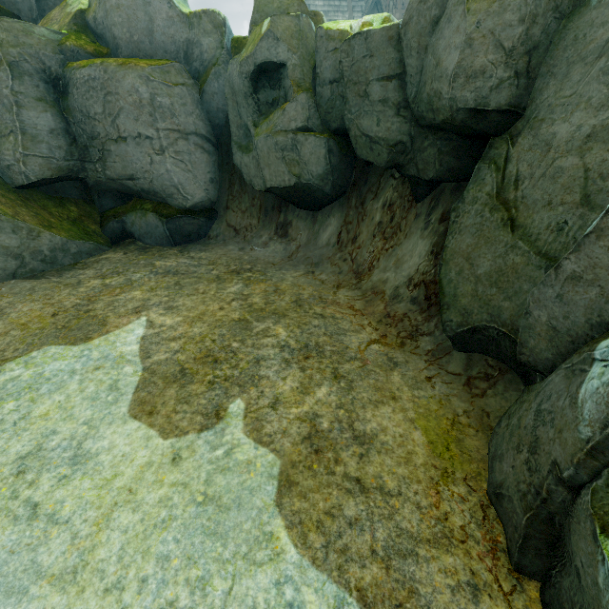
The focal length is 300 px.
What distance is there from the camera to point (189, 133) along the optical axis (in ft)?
35.8

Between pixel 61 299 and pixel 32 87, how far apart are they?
23.2 ft

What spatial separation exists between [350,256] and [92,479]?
312 inches

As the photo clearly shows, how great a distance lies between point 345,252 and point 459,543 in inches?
300

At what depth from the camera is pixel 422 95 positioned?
5902 millimetres

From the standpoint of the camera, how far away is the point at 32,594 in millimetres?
3188

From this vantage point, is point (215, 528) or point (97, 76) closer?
point (215, 528)

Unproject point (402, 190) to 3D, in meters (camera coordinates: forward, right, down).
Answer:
(8.45, 2.73, -3.15)

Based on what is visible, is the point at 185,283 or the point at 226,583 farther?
the point at 185,283

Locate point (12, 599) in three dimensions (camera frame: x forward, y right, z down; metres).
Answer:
(3.15, -3.02, 3.05)

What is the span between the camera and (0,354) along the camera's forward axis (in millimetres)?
6465

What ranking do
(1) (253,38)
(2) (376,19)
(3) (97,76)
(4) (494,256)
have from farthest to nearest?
(3) (97,76) → (1) (253,38) → (2) (376,19) → (4) (494,256)

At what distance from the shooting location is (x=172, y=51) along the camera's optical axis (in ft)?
35.1

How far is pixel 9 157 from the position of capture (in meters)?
9.66

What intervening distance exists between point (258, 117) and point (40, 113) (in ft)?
23.0

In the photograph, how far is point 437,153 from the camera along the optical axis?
647cm

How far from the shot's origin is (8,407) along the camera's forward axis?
17.3ft

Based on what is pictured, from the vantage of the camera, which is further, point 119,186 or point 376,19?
point 119,186

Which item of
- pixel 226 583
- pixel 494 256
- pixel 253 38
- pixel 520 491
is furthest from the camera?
pixel 253 38

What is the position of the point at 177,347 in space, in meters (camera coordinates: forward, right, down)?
(6.64, -2.77, 0.94)

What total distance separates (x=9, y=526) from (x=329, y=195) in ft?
31.8

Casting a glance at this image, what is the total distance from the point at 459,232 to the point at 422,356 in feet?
8.49

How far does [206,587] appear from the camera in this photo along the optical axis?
3.22 meters
